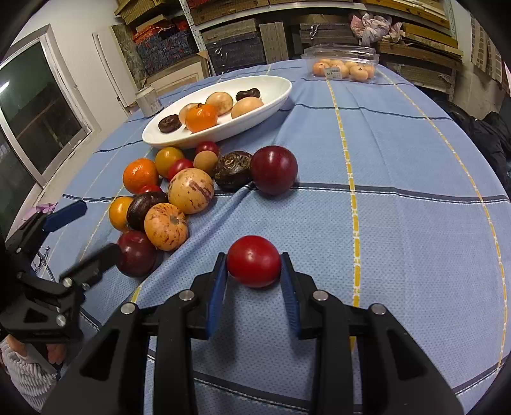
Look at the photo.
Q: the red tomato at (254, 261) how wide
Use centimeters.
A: My estimate is 3.1 centimeters.
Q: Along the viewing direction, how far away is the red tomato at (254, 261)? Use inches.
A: The camera is 4.1 inches from the red tomato at (254, 261).
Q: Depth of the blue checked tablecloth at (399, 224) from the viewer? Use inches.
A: Close to 4.7 inches.
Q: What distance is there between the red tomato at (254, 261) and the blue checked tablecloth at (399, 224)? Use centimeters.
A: 11.5 centimeters
